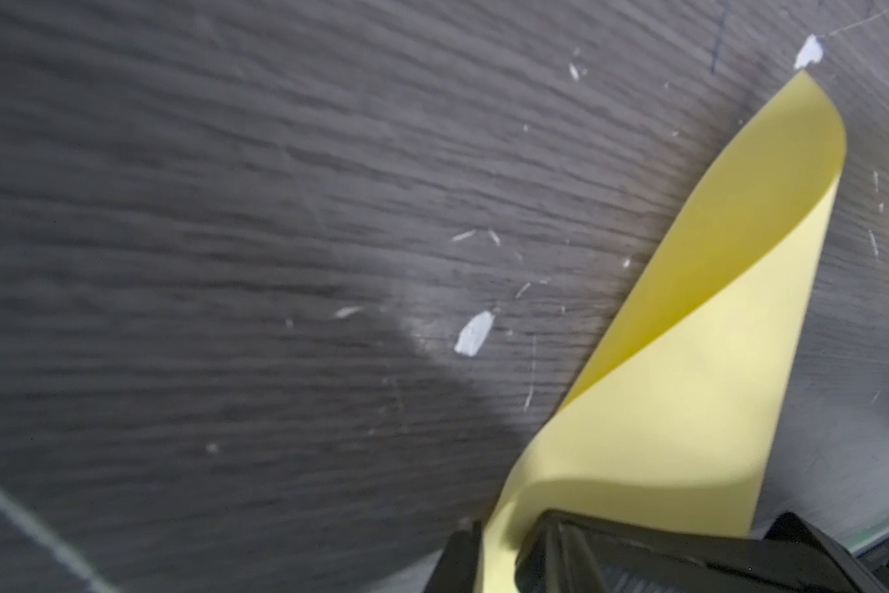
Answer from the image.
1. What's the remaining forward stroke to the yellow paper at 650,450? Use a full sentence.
Along where the gripper points, the separation between its tips and the yellow paper at 650,450 is 1.8 cm.
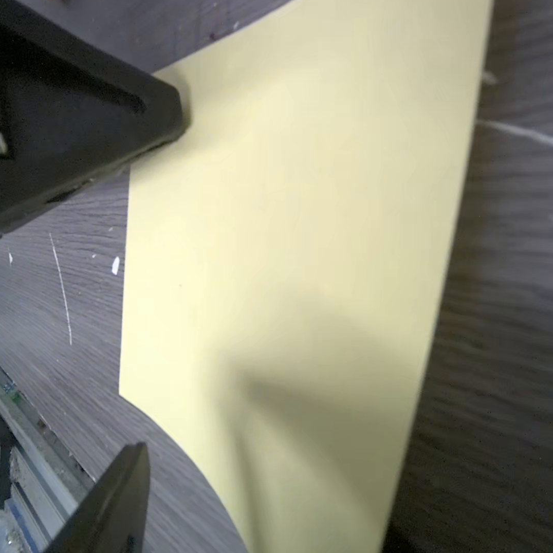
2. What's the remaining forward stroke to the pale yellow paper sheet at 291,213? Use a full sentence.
Along where the gripper points, the separation between its tips and the pale yellow paper sheet is 2.5 cm.
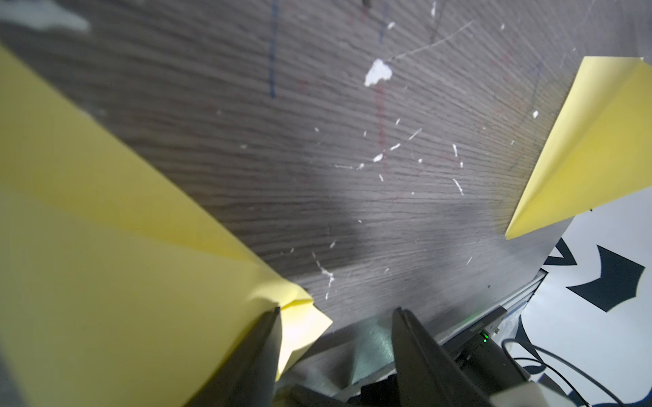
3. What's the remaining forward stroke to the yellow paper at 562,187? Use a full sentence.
Along where the gripper points, the separation between its tips and the yellow paper at 562,187 is 11.5 cm.
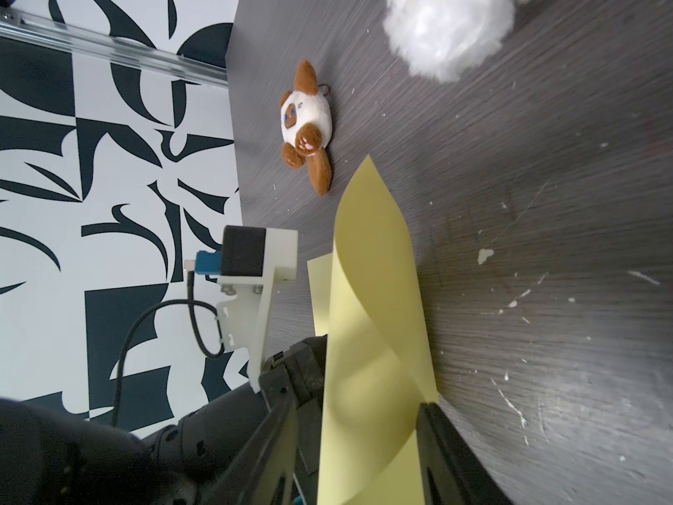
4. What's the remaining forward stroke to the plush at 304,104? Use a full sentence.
Along where the gripper points, the separation between its tips and the plush at 304,104 is 23.8 cm.
